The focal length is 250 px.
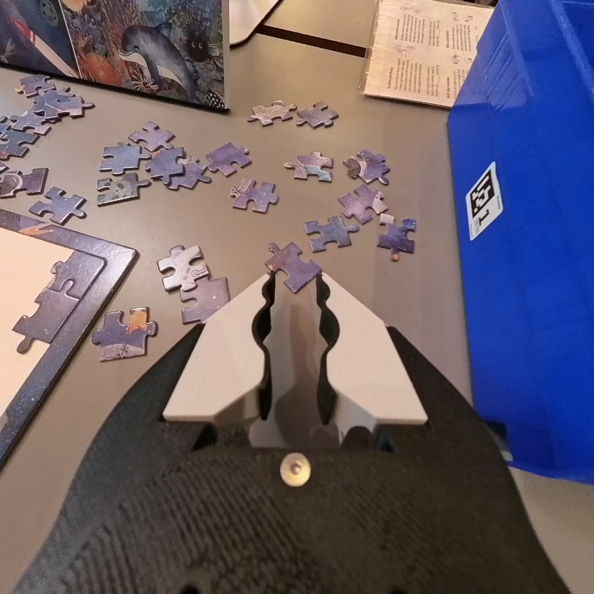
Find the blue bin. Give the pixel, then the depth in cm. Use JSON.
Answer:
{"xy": [530, 289], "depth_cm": 11.3}

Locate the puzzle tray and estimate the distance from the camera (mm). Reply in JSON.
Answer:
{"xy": [113, 262], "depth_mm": 178}

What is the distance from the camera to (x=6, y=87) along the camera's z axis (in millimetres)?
248

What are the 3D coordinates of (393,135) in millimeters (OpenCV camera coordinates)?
(91, -150, 233)

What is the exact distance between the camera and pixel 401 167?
21.8cm

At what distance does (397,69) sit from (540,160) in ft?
0.77

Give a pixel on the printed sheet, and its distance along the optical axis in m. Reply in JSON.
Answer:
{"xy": [418, 54], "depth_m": 0.279}

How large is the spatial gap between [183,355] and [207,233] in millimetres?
131

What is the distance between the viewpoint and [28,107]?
23.7 centimetres

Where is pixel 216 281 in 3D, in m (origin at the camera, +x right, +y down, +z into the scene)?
(-0.057, -0.010, 0.174)

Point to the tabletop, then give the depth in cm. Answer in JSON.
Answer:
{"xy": [418, 289], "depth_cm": 17.5}

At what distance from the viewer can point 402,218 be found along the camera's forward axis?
0.20 metres

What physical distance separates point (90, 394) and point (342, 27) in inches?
17.76

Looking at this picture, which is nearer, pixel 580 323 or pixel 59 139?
pixel 580 323

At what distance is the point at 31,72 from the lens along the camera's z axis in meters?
0.26

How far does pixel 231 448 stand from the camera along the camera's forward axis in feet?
0.17

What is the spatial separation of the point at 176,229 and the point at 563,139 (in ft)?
0.73

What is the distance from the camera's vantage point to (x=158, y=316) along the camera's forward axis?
0.540 feet

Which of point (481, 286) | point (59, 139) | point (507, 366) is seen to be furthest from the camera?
point (59, 139)

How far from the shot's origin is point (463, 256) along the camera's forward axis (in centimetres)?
17.8

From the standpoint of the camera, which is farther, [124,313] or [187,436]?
[124,313]
